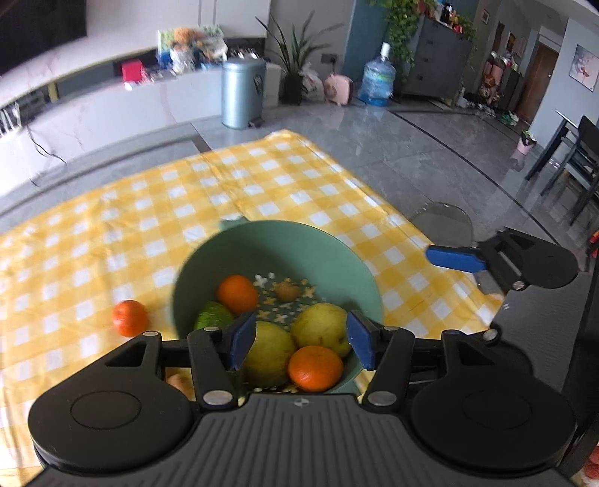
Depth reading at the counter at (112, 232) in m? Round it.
0.37 m
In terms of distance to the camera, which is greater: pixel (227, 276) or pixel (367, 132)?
pixel (367, 132)
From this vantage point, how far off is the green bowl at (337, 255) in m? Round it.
0.31 m
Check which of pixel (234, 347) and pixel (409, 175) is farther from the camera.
pixel (409, 175)
